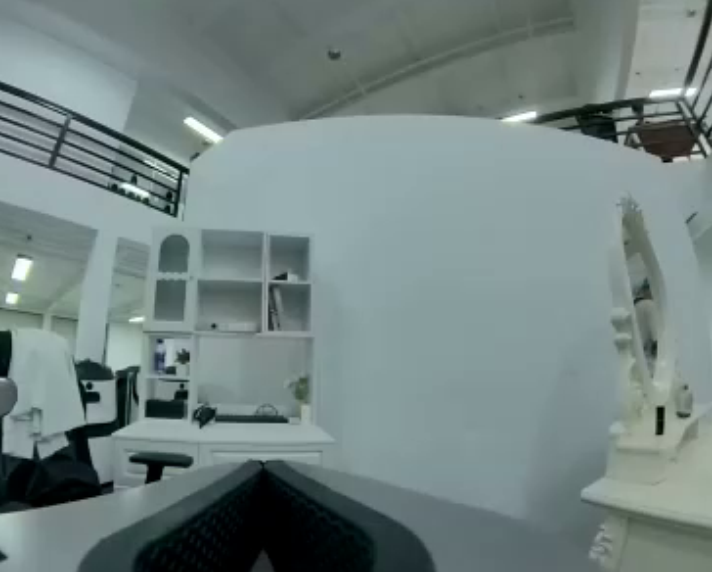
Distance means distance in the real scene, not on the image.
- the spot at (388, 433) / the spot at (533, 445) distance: 0.8 metres.
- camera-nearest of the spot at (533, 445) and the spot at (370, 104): The spot at (533, 445).
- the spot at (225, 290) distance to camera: 1.7 metres.
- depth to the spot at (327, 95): 5.4 metres.
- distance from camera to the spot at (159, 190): 3.2 metres.
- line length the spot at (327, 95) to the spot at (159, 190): 3.9 metres.
